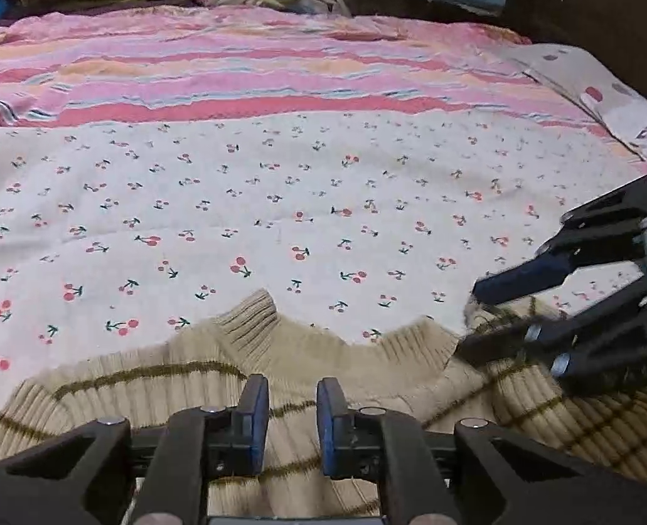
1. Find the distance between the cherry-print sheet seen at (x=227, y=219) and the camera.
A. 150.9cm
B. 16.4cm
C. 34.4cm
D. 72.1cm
C
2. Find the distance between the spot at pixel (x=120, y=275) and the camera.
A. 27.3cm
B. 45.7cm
A
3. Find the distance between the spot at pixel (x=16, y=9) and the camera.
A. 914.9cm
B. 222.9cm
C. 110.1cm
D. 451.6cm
C
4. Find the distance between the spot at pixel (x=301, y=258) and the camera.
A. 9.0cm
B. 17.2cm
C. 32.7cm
C
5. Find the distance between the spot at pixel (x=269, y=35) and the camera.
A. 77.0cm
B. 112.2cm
A
